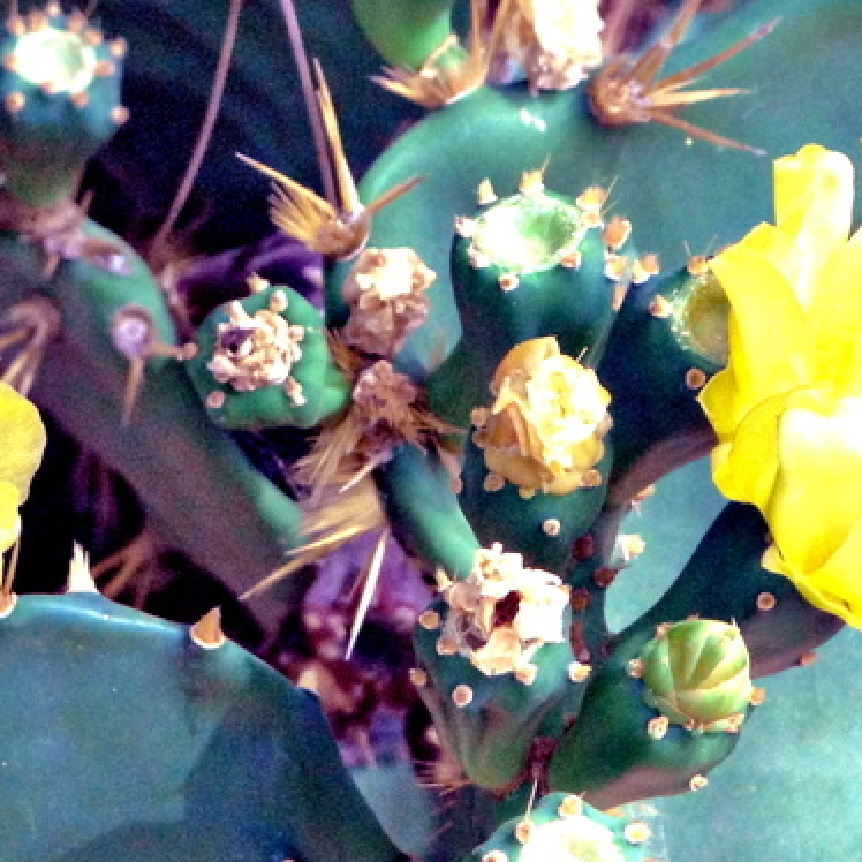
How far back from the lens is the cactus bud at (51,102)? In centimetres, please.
About 51.9 cm
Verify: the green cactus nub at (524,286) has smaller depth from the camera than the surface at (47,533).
Yes
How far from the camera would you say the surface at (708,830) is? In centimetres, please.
About 50.8 cm
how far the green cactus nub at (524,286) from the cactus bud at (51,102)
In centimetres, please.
About 9.9 cm
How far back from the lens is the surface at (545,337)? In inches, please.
About 17.7 in
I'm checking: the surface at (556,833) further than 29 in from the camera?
No
